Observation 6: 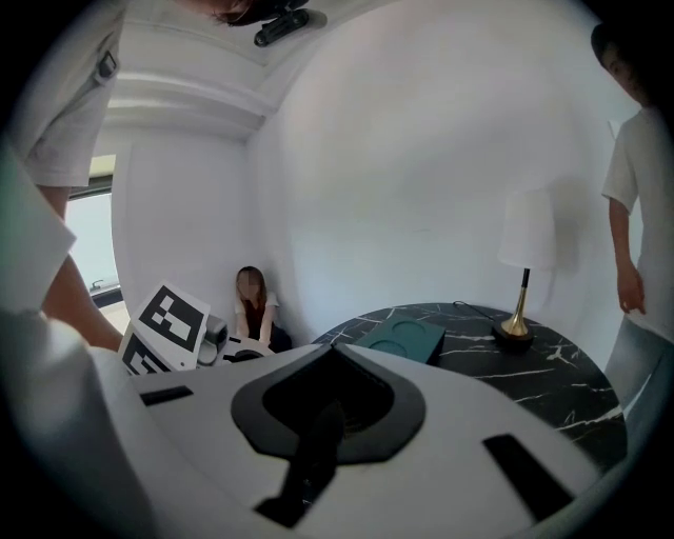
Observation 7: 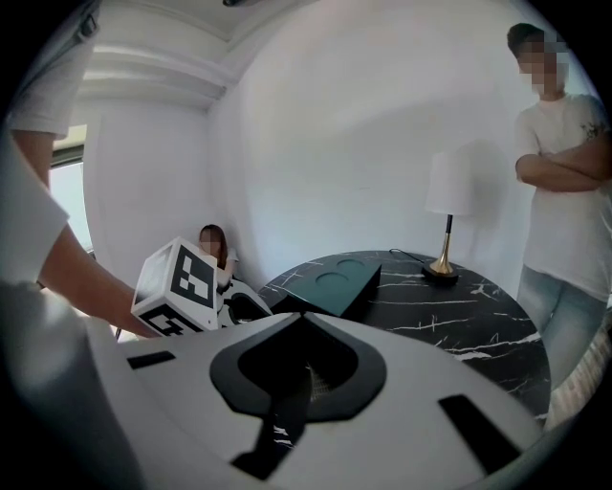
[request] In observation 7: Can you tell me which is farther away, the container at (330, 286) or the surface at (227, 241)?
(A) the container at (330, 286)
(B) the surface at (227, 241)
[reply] (B) the surface at (227, 241)
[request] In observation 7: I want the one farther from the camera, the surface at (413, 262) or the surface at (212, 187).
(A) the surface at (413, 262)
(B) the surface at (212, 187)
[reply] (B) the surface at (212, 187)
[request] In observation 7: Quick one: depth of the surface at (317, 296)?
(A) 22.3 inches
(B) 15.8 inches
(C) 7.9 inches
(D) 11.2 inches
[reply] (D) 11.2 inches
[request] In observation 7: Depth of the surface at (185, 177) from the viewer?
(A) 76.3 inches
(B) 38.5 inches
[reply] (B) 38.5 inches
